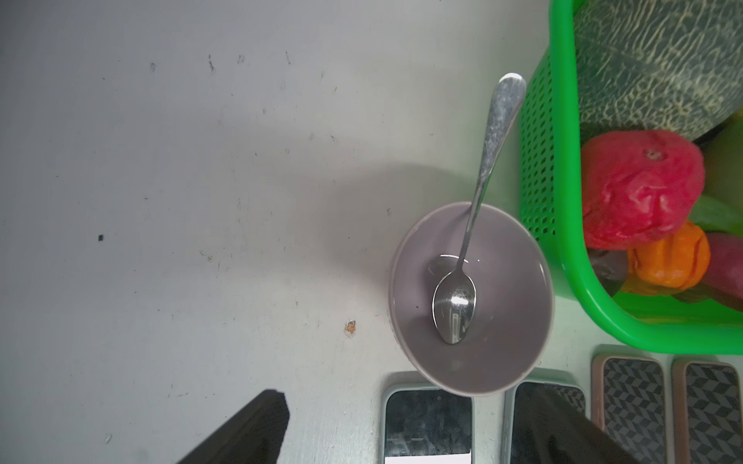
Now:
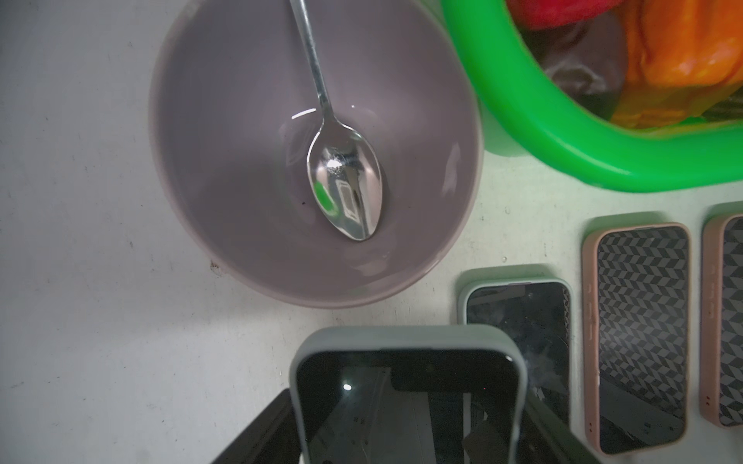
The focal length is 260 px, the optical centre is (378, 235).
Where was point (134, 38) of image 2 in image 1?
[331, 173]
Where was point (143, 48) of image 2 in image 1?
[335, 179]
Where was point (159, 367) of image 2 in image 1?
hidden
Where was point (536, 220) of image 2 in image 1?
[562, 338]
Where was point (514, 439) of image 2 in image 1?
out of view
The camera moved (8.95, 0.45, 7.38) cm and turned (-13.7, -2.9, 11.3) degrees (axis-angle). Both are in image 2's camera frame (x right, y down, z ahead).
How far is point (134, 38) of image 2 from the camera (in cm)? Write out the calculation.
Same point in image 1: (331, 173)
Lens distortion: small, but non-square pixels can throw off triangulation
Depth by eye ≈ 14.3 cm
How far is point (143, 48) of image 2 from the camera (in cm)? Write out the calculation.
Same point in image 1: (335, 179)
Lens distortion: small, but non-square pixels can throw off triangulation
Depth by eye ≈ 14.4 cm
